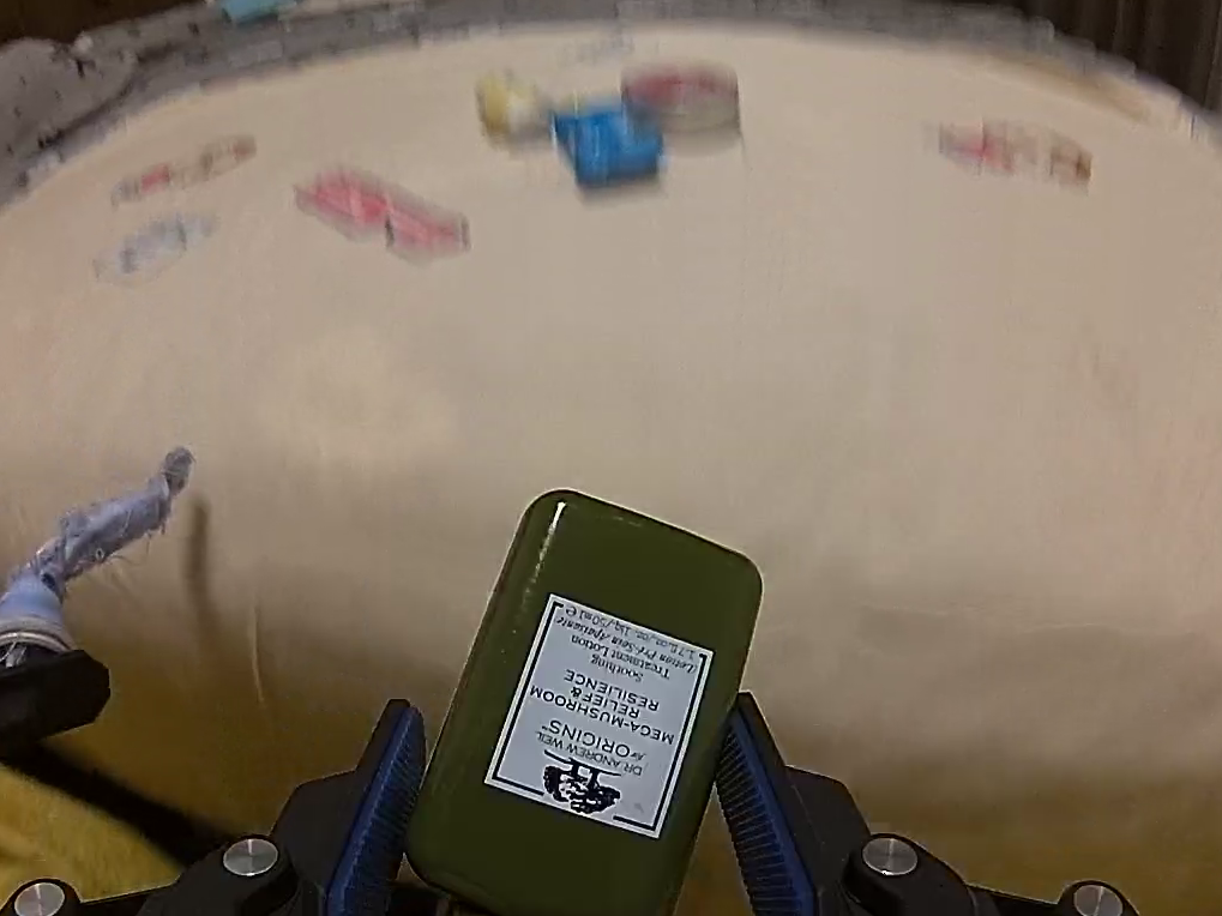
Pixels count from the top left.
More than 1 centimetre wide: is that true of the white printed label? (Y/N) Y
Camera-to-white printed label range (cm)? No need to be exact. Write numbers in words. ten centimetres
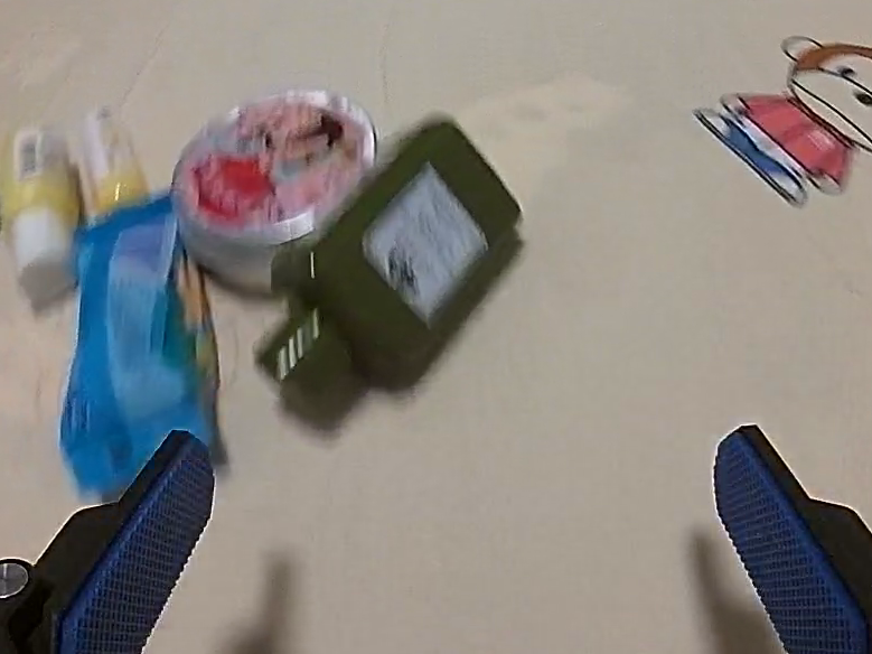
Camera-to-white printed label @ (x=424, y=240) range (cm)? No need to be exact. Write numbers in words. seventeen centimetres
